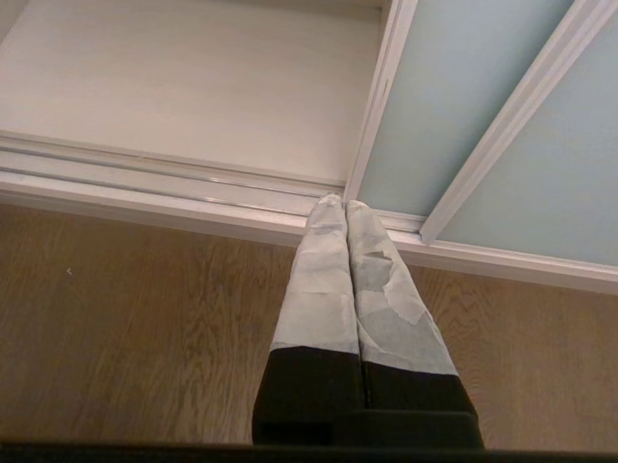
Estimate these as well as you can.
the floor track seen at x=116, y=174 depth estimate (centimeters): 74
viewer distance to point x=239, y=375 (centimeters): 69
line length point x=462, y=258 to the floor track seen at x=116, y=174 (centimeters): 64
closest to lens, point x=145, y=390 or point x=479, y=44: point x=479, y=44
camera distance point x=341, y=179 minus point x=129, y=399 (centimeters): 11
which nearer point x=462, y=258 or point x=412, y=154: point x=412, y=154
